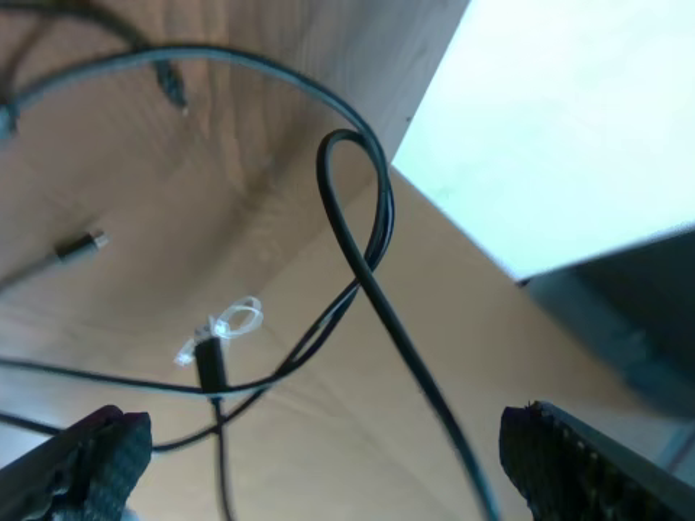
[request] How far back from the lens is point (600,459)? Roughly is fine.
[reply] ~7 centimeters
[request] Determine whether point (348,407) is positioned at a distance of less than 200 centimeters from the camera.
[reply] yes
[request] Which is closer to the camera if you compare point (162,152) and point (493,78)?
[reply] point (162,152)
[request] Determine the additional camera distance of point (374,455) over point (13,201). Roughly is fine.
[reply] ~68 centimeters
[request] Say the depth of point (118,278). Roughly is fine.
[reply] ~36 centimeters
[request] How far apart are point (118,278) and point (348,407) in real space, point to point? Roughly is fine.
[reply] ~62 centimeters
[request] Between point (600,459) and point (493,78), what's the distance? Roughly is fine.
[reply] ~62 centimeters
